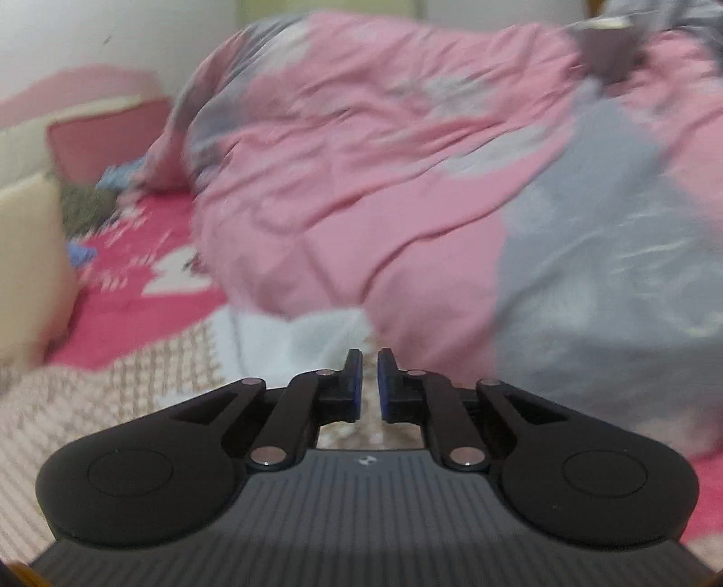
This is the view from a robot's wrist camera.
In this picture, how far from the camera is point column 343, row 207? Answer in a sentence. Point column 343, row 207 has a depth from the camera of 266 mm.
How much further from the lens than point column 539, row 323 is point column 518, row 61? Answer in a sentence. Point column 518, row 61 is farther from the camera than point column 539, row 323 by 204 mm.
Between point column 539, row 323 and point column 202, row 186, how far is it? Answer in a sentence. The real-world distance between point column 202, row 186 and point column 539, row 323 is approximately 573 mm.
Along the viewing direction, how far away is point column 438, row 155? Answer in a sentence. In this image, the depth of point column 438, row 155 is roughly 293 mm.
Please tell me the depth of point column 98, row 349 as seen from the camera. Answer in a sentence. Seen from the camera, point column 98, row 349 lies at a depth of 258 mm.
I'm checking: point column 491, row 318 further than 61 mm from the camera? Write 1 for yes and 0 for no. 1
